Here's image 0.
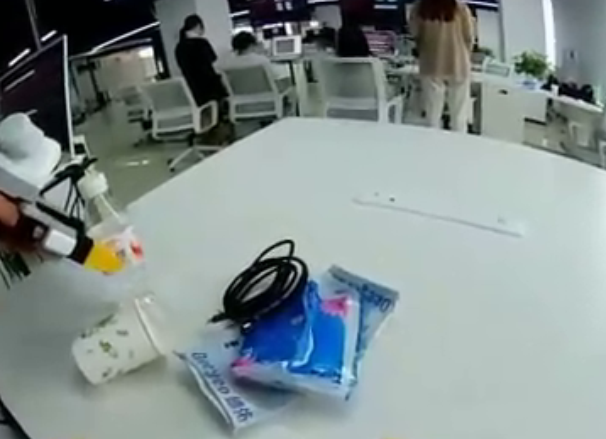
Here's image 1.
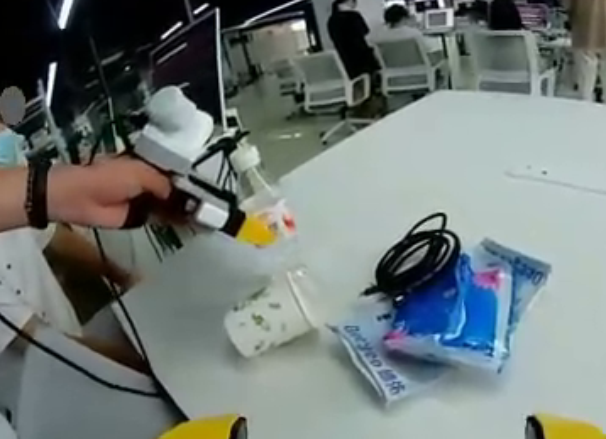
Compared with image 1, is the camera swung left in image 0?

no

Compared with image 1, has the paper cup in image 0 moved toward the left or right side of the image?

left

